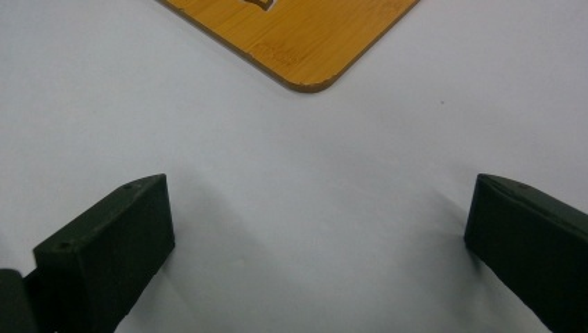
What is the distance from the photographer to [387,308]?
0.284 ft

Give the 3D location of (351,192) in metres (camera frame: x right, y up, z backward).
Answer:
(0.020, -0.009, -0.102)

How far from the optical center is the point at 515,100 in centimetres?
12.0

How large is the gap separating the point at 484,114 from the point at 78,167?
0.153 metres

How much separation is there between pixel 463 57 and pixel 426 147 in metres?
0.052

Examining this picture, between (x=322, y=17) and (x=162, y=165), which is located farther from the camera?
(x=322, y=17)

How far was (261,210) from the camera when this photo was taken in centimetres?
10.0

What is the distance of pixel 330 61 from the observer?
0.124 metres

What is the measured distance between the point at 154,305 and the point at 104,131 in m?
0.067

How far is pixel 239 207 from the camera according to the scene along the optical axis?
10.0cm

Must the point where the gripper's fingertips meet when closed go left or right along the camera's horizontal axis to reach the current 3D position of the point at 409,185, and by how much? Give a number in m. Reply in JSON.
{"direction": "right", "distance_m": 0.031}

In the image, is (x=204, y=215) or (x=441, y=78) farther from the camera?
(x=441, y=78)

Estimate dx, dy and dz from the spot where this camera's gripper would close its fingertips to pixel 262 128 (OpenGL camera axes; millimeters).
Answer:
(-20, 21, -1)

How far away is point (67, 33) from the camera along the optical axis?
136 millimetres

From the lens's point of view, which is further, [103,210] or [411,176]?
[411,176]

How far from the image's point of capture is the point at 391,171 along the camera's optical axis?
0.348 feet

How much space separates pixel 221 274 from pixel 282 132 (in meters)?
0.053

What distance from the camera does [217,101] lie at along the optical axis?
0.119m

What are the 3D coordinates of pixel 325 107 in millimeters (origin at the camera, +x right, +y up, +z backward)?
(12, 23, -118)

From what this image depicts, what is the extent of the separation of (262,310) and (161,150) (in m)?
0.065

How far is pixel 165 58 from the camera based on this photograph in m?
0.129

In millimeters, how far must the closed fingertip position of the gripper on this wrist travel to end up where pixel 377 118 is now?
34

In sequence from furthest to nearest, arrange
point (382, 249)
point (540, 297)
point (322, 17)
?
point (322, 17)
point (382, 249)
point (540, 297)

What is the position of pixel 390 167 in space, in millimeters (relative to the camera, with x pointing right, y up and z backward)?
(34, 0, -107)

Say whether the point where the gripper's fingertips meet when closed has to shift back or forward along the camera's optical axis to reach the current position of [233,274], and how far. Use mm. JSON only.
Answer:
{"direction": "back", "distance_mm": 22}

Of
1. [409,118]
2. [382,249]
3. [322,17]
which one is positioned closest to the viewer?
[382,249]

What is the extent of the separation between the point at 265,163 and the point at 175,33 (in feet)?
0.256
